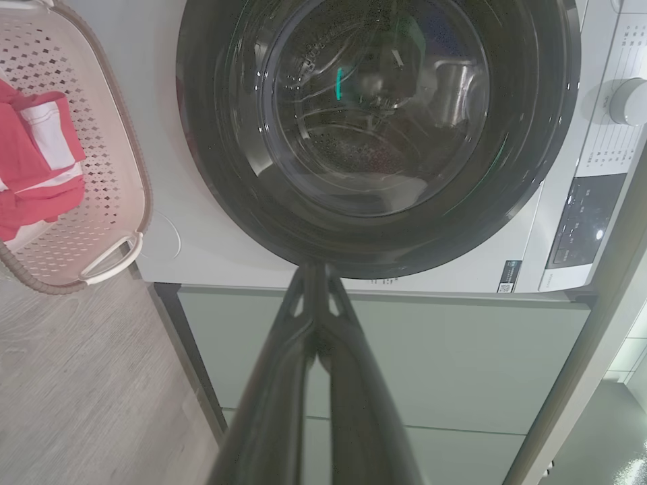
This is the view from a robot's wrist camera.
Prompt: what is distance of the door at (528, 135) to the camera
Use inches.
Response: The depth is 16.4in.

Prompt: camera to the basket at (117, 155) longer than camera to the control knob at (635, 102)? Reply YES or NO.
Response: YES

Prompt: Measure how far the control knob at (635, 102) and the door at (528, 135) are from each other. Use inches.
Response: Around 5.6in, point to point.

Prompt: In terms of distance to the camera, which is greater: the spot at (610, 176) or the spot at (486, 418)?
Response: The spot at (486, 418) lies farther out.

Prompt: depth of the spot at (327, 83)
Use inches.
Response: About 19.5in from the camera.

Prompt: Where along the depth axis is the spot at (502, 279), counting from the camera (inches)?
Response: Roughly 22.2in.

Prompt: Which is farther from the spot the photo was taken from, the spot at (446, 241) or the spot at (164, 422)?
Response: The spot at (164, 422), by depth.

Prompt: From where this photo was taken, how far away is the spot at (211, 132) (inches)?
Response: About 18.5in.

